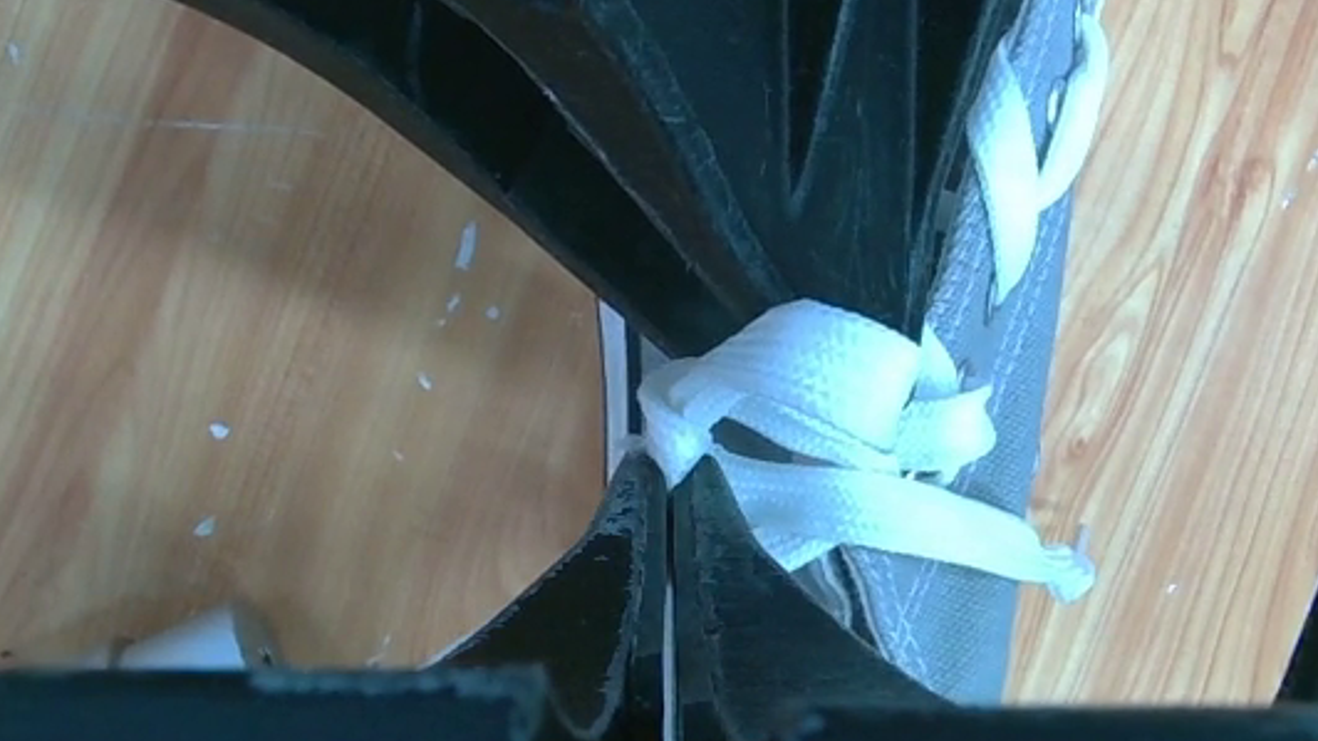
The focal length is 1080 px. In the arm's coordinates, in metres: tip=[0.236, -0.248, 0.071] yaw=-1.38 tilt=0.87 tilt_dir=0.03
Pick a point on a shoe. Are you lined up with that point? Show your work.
Shoe: at (878, 486)
Going straight down, the gripper lands at: (614, 424)
Gap right in the image ~ 0.025 m
Gap up in the image ~ -0.001 m
Image right, in the arm's axes = (cos(yaw), sin(yaw)) = (cos(-1.38), sin(-1.38)) = (0.190, -0.982)
Image up, in the arm's axes = (-sin(yaw), cos(yaw)) = (0.982, 0.190)
Move = gap right * image right + gap up * image up = 0.025 * (0.190, -0.982) + (-0.001) * (0.982, 0.190) = (0.004, -0.025) m
Goal = tip + move = (0.236, -0.248) + (0.004, -0.025) = (0.240, -0.273) m
Length of the move = sqrt(0.004**2 + (-0.025)**2) = 0.025 m
Lined up (within 0.02 m)? 0.025 >= 0.02, so no
